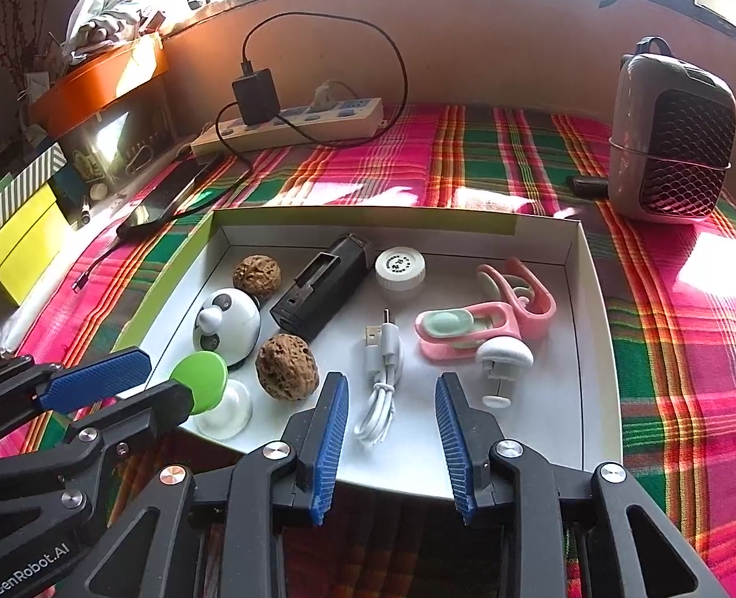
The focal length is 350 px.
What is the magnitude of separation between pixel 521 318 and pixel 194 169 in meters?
0.386

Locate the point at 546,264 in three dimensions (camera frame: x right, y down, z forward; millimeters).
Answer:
(108, -21, 193)

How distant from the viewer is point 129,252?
0.945 feet

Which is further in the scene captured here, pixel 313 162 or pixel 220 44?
pixel 220 44

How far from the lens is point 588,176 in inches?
9.65

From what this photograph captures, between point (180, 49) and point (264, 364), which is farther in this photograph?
point (180, 49)

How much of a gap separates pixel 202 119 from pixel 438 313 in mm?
576

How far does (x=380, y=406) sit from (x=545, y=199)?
0.677 feet

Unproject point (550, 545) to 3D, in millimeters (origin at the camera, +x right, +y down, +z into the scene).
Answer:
(32, 45, 45)

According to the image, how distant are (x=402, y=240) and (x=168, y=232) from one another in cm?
23.5

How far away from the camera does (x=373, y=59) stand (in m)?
0.391

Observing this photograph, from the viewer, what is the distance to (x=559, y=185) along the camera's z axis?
0.255 metres

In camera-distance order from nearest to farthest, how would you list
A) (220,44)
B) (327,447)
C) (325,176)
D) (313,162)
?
(327,447)
(325,176)
(313,162)
(220,44)

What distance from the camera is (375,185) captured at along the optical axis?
0.281m

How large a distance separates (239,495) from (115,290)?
0.280 m

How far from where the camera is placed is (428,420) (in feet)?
0.485

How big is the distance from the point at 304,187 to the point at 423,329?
0.646ft

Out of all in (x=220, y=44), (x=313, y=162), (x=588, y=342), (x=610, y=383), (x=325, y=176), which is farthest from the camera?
(x=220, y=44)

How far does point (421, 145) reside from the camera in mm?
327

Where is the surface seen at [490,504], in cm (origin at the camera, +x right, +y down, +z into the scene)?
(2.6, 4.5, 6.3)

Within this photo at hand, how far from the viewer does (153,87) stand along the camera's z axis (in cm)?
42.2

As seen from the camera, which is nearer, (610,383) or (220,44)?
(610,383)

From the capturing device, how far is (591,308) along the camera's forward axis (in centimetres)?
14.2
